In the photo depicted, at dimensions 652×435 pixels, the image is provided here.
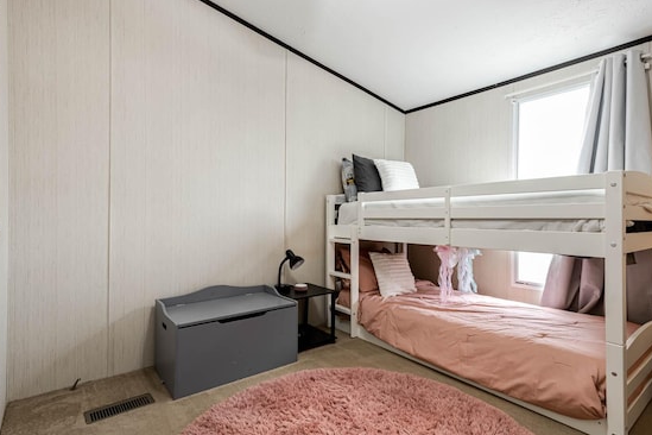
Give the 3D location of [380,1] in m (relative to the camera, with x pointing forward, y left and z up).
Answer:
(2.30, -0.36, 1.42)

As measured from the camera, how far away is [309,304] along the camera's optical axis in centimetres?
305

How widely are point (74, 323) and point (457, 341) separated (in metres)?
2.24

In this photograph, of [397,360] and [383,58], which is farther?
[383,58]

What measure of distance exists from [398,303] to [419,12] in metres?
2.02

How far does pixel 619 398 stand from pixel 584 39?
214cm

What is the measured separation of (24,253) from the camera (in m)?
1.89

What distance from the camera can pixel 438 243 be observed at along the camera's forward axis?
2221mm

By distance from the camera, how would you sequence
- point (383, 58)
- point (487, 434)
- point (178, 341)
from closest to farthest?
1. point (487, 434)
2. point (178, 341)
3. point (383, 58)

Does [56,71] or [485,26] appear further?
[485,26]

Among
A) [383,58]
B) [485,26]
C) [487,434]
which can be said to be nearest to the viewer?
[487,434]

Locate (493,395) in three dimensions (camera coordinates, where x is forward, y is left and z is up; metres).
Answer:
(1.94, -0.92, -0.97)

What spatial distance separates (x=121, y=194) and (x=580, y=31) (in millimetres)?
3071

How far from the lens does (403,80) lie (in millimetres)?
3172

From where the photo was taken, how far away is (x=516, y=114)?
2878mm

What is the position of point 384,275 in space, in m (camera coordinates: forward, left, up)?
(2.87, -0.47, -0.47)

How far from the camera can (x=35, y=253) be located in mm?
1915

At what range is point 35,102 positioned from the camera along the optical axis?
190 cm

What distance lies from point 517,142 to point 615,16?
1.00 m

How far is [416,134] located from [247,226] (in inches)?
80.0

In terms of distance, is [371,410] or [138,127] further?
[138,127]

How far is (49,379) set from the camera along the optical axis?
6.46 feet

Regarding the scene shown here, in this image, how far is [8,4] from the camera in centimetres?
183
